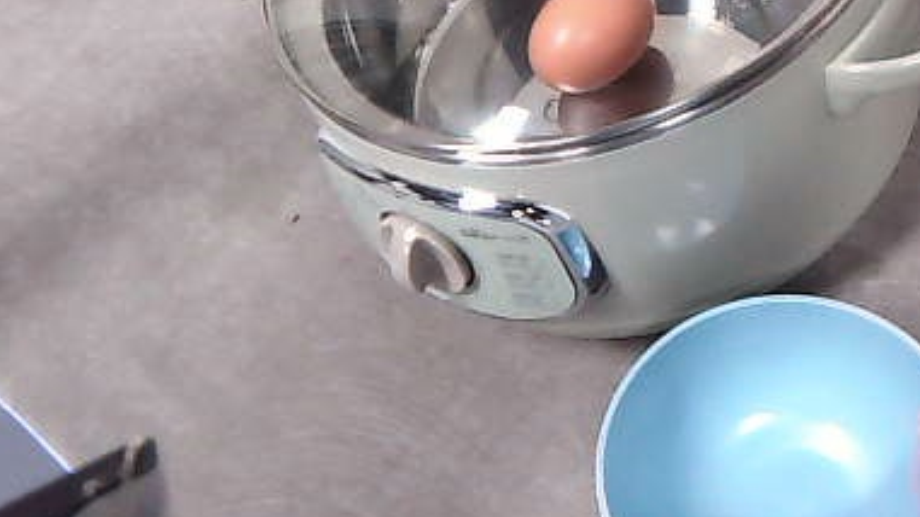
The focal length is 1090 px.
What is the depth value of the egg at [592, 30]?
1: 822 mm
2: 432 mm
2
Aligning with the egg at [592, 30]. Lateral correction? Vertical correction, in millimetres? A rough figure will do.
Right by 18 mm, up by 0 mm
